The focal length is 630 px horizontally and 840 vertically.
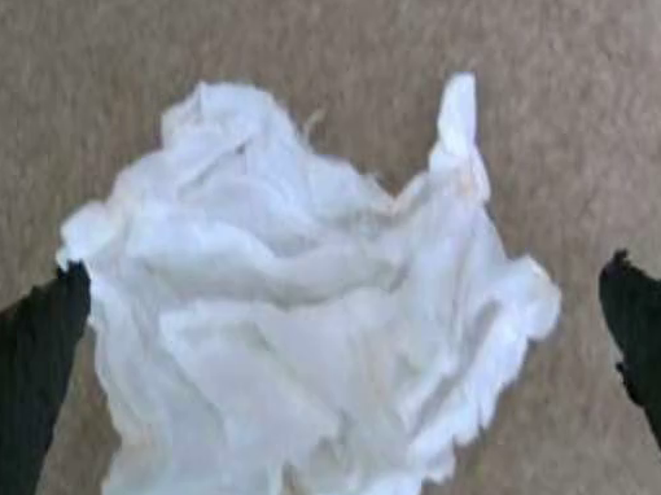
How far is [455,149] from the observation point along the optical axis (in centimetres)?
16.1

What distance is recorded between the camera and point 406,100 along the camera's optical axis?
16.8 centimetres

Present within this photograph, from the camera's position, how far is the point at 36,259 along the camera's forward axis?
15.2 centimetres

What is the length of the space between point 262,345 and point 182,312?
0.018m

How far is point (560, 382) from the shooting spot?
16.3cm

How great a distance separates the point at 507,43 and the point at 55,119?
11.8cm

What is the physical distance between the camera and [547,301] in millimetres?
155

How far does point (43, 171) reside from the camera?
15.5 centimetres

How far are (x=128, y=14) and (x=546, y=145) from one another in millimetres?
112

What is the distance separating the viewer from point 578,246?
168 millimetres

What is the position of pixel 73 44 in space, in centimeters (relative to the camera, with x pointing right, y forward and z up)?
(-6.6, 15.9, 3.9)

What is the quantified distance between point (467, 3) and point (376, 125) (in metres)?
0.036

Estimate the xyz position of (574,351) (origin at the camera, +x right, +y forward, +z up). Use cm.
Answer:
(6.2, 16.4, -2.0)

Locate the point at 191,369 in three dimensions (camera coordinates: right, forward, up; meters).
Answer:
(-0.030, 0.132, -0.020)

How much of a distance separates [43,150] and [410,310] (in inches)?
3.74

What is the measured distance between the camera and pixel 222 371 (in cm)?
13.3

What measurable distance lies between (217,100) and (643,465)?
12.7 cm

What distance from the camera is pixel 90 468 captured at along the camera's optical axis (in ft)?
0.482
